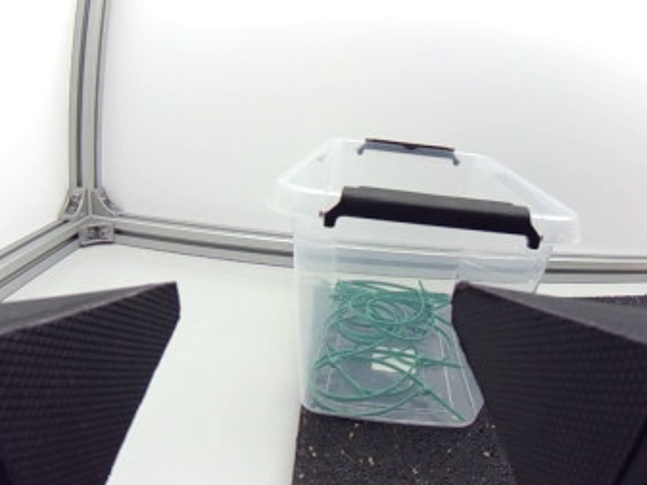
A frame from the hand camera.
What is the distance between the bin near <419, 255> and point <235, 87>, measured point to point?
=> ~439mm
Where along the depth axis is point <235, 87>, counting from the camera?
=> ~578mm
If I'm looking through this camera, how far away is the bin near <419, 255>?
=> ~249mm
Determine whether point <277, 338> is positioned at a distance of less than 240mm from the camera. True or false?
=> False
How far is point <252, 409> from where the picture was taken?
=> ~332mm
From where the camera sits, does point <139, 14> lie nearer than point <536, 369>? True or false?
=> False
